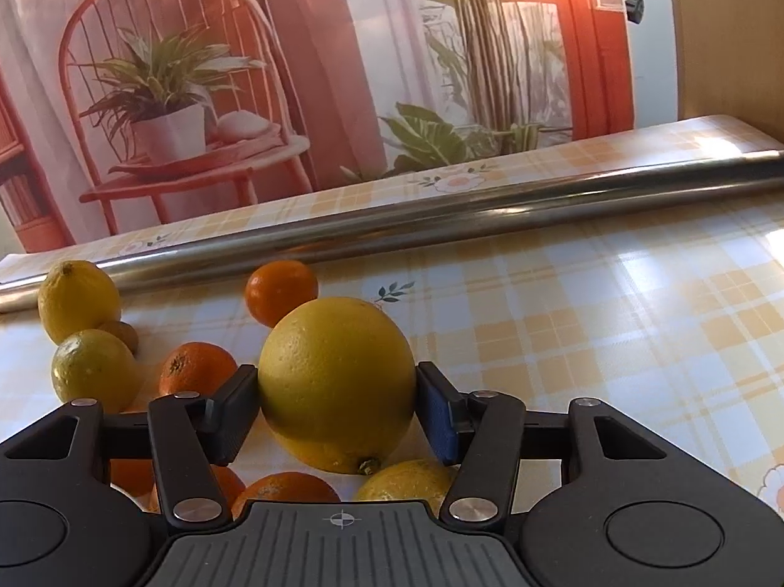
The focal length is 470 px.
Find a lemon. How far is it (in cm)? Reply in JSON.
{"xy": [91, 363], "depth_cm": 20.5}
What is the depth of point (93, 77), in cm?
67.5
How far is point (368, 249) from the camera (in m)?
0.279
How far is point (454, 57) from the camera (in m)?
0.587
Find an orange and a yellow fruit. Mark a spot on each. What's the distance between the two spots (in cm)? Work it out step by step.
Orange: at (280, 287), depth ≈ 23.7 cm
Yellow fruit: at (335, 369), depth ≈ 11.8 cm
Offset across the image ≈ 3.2 cm
Depth offset = 23.7 − 11.8 = 11.9 cm
Straight-line distance = √(offset across the image² + depth offset²) = √(3.2² + 11.9²) = 12.3 cm
